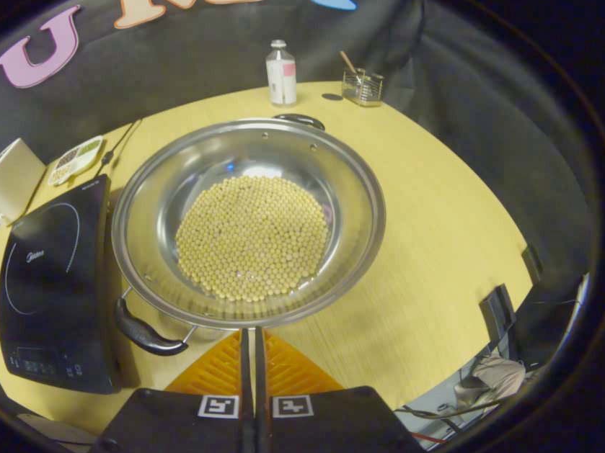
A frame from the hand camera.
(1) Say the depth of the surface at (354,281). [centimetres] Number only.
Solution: 16.7
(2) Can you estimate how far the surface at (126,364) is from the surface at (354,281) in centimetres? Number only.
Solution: 25.5
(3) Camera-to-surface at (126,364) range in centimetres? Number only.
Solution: 15.0
